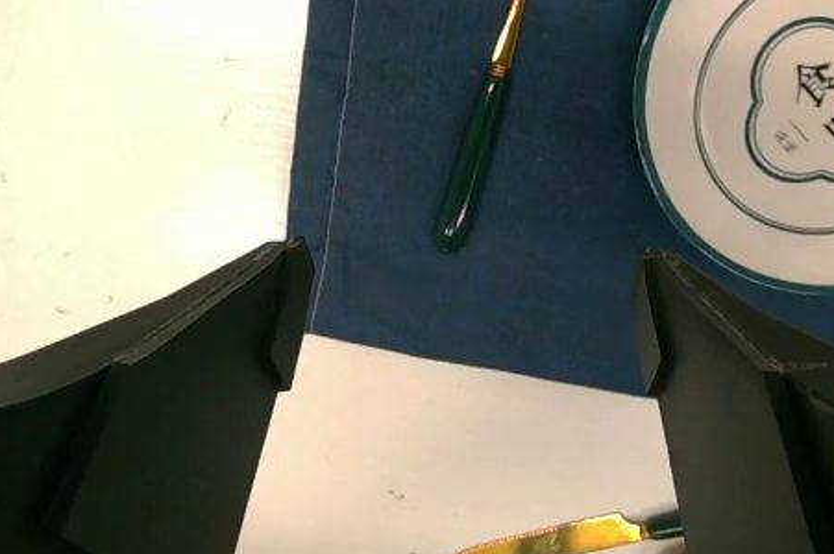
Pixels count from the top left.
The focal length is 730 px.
Q1. From the wrist camera view, how far is the knife at (x=596, y=534) from the fingertips?
A1. 29.4 cm.

